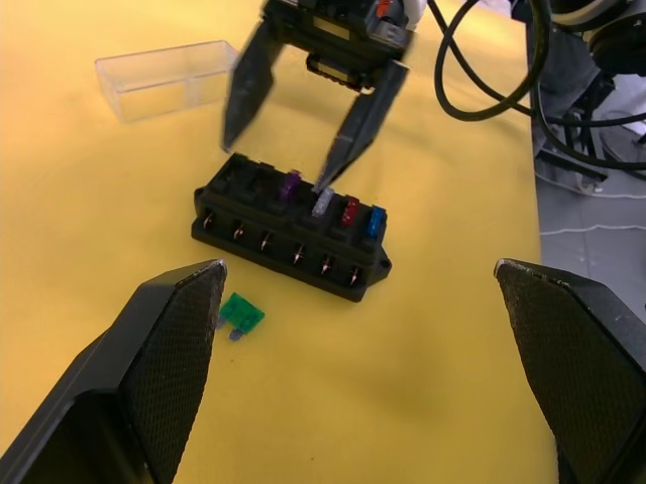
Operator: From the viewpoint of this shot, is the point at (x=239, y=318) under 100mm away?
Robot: no
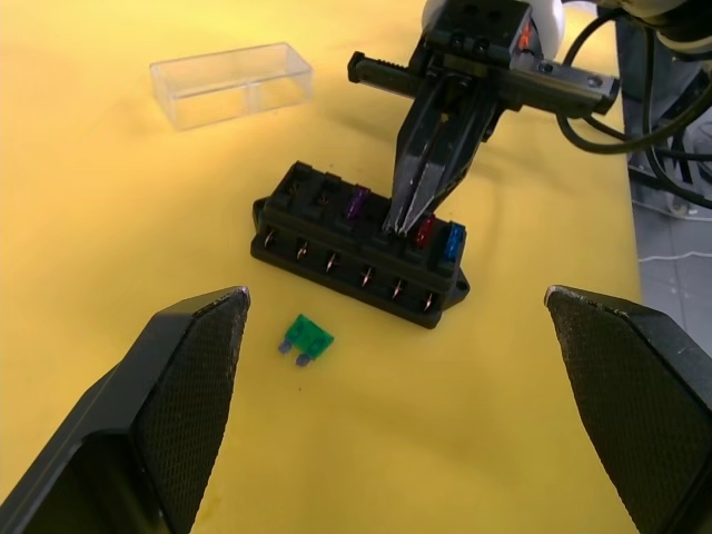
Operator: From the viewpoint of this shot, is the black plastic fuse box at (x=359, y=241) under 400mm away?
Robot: yes
